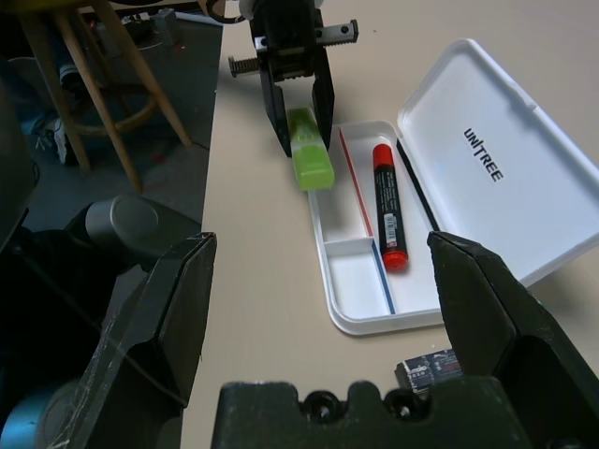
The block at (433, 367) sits 198 millimetres from the camera.
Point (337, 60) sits 444 millimetres from the camera.
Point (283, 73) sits 290 millimetres from the camera.
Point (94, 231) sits 450 millimetres from the camera.
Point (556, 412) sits 69 millimetres from the camera.
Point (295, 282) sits 248 millimetres from the camera.
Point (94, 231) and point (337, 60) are 363 millimetres apart.
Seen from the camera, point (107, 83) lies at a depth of 1531 millimetres.
